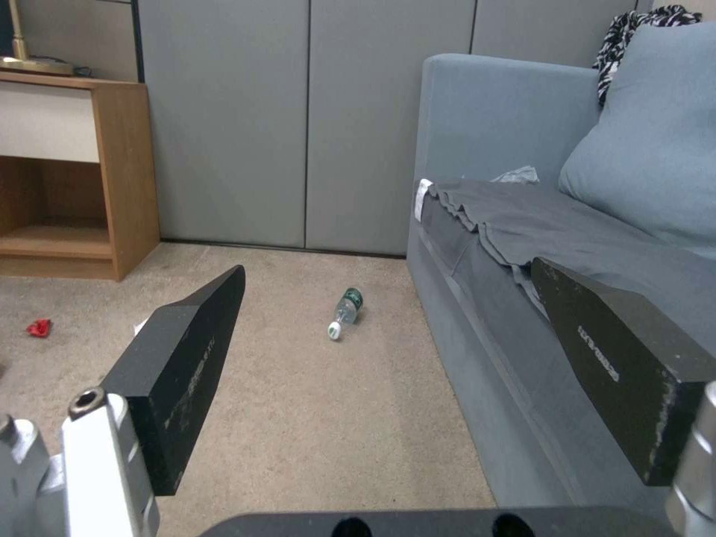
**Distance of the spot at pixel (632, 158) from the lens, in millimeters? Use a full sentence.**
The spot at pixel (632, 158) has a depth from the camera of 725 millimeters.

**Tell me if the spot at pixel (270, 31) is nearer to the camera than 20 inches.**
No

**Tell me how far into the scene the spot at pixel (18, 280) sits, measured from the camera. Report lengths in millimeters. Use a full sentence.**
The camera sees the spot at pixel (18, 280) at a depth of 1014 millimeters.

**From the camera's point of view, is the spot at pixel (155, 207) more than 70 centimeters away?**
Yes

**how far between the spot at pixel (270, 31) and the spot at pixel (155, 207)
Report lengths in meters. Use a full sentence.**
The estimated distance from the spot at pixel (155, 207) to the spot at pixel (270, 31) is 0.625 meters.

